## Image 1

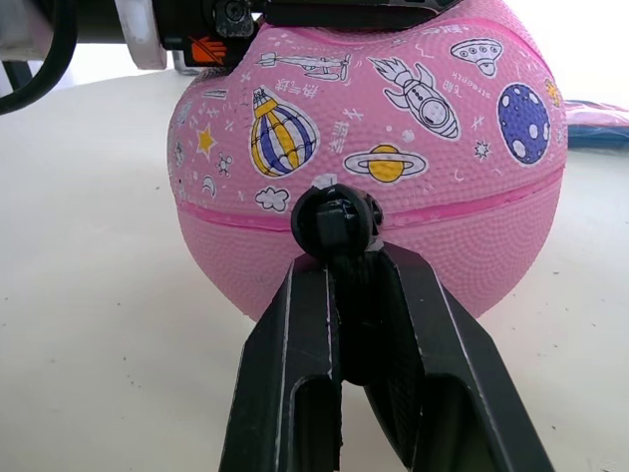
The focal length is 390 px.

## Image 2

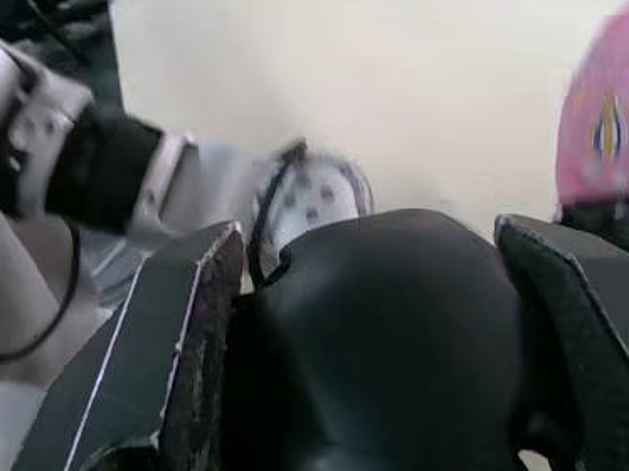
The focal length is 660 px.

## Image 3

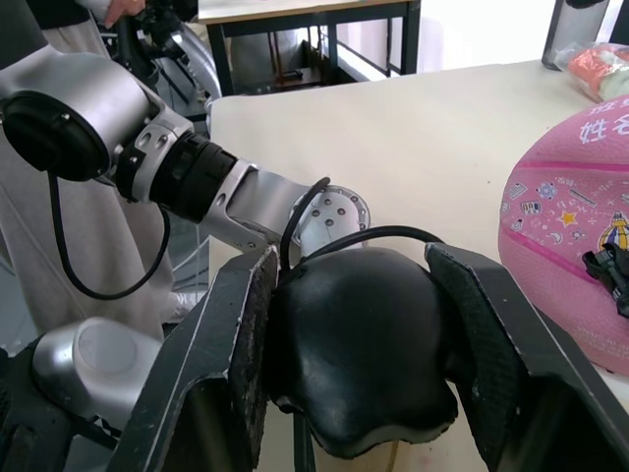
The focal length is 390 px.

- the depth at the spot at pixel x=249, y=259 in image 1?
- 0.117 m
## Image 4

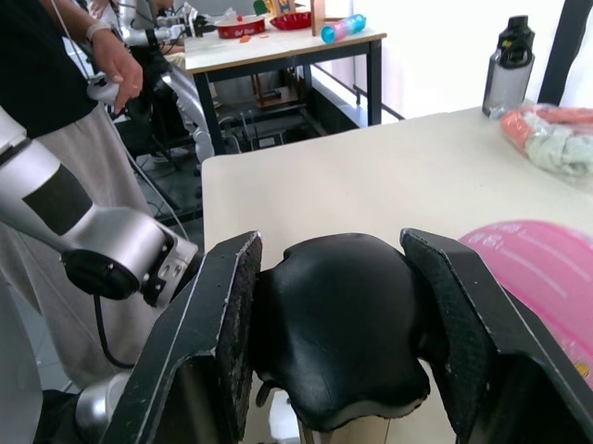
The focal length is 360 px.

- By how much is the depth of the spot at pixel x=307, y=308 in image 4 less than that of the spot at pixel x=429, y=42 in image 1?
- 0.036 m
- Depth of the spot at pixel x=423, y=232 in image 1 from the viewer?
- 0.102 m
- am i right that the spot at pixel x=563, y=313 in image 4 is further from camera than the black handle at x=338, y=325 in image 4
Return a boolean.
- True
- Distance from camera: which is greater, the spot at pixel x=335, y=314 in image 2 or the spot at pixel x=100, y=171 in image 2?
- The spot at pixel x=100, y=171 in image 2
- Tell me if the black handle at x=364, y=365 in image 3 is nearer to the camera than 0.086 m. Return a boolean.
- True
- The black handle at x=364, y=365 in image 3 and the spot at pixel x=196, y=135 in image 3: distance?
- 0.239 m
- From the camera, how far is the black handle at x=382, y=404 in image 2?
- 0.072 m
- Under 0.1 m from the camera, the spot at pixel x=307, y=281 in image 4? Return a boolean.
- True
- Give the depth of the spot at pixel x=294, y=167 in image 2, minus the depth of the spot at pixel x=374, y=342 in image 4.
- 0.240 m
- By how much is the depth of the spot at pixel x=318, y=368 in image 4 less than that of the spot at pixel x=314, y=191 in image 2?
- 0.237 m
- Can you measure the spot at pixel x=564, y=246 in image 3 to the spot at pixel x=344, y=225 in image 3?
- 0.132 m
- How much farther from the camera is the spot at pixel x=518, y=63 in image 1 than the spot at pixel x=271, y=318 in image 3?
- 0.031 m
